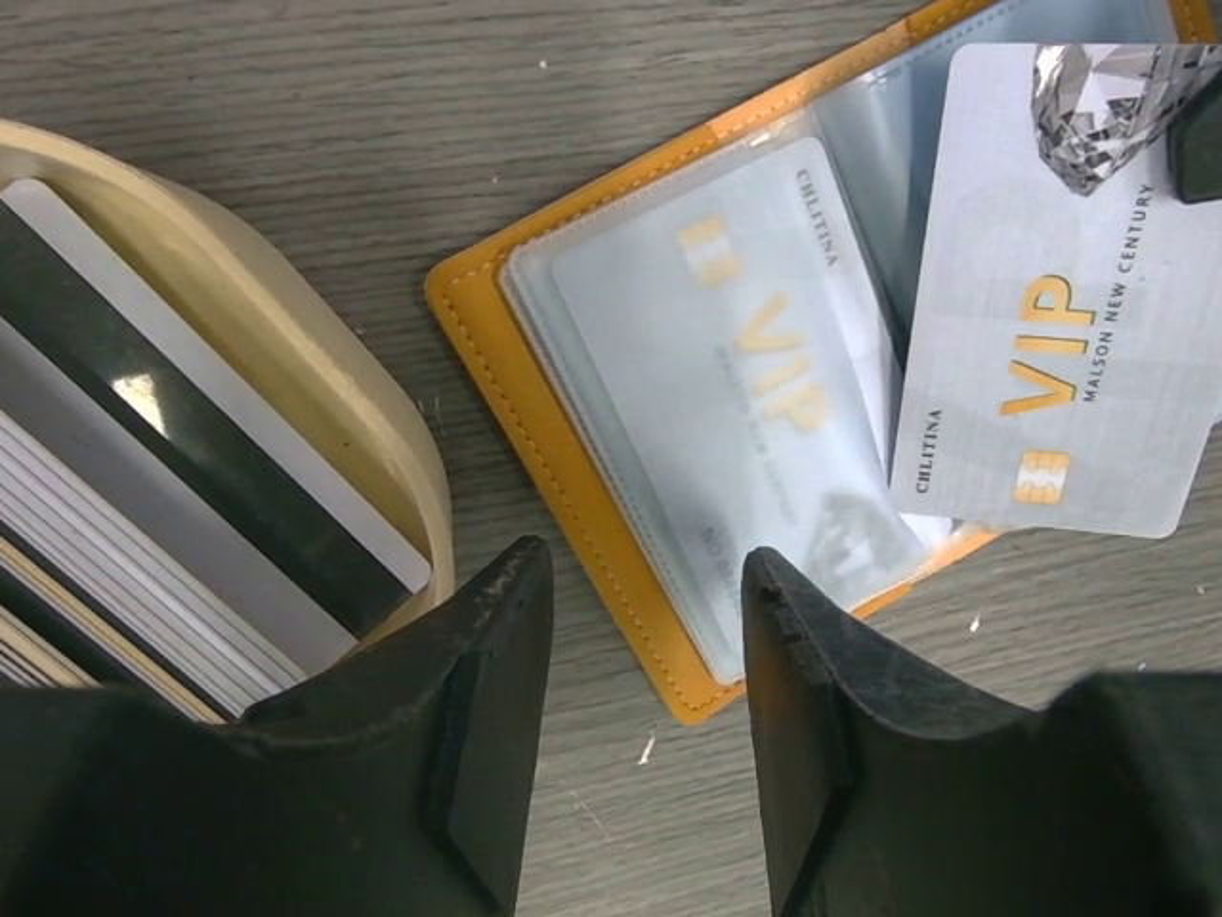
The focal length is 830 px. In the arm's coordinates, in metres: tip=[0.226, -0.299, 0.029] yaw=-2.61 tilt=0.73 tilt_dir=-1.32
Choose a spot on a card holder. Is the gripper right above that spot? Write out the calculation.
Card holder: pixel (518, 295)
Where the gripper would land: (633, 551)
Offset right in the picture ≈ -0.020 m
Offset up in the picture ≈ 0.047 m
Picture right, in the arm's axes = (cos(yaw), sin(yaw)) = (cos(-2.61), sin(-2.61)) = (-0.862, -0.507)
Picture up, in the arm's axes = (-sin(yaw), cos(yaw)) = (0.507, -0.862)
Move = offset right · picture right + offset up · picture up = -0.020 · (-0.862, -0.507) + 0.047 · (0.507, -0.862) = (0.041, -0.030) m
New position = tip + move = (0.226, -0.299) + (0.041, -0.030) = (0.267, -0.329) m
Length of the move = √(0.041² + (-0.030)²) = 0.051 m
Lined up (within 0.02 m)? 0.051 ≥ 0.02, so no
